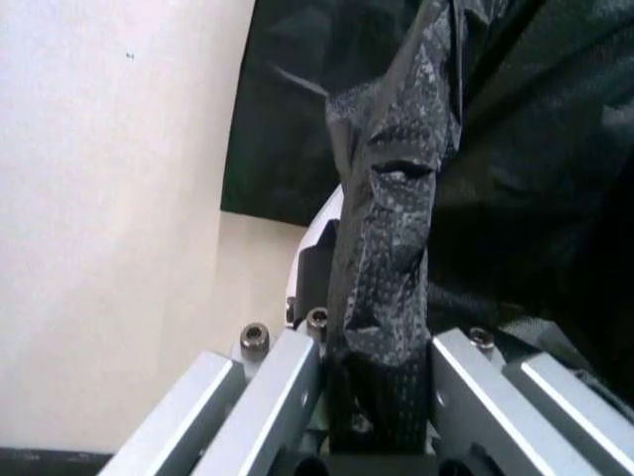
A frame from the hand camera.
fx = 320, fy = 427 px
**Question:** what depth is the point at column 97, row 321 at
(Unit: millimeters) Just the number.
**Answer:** 409

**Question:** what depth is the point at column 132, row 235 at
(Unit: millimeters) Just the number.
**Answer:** 379

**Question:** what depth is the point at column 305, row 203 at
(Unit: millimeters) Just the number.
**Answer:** 372

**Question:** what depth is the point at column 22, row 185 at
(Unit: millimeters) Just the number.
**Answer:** 339

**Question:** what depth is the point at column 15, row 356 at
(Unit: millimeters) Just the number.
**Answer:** 405

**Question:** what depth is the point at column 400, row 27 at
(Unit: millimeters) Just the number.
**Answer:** 315

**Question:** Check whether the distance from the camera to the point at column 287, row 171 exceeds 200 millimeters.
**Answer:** Yes

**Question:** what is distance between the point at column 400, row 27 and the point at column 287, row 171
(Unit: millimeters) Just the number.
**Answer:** 156

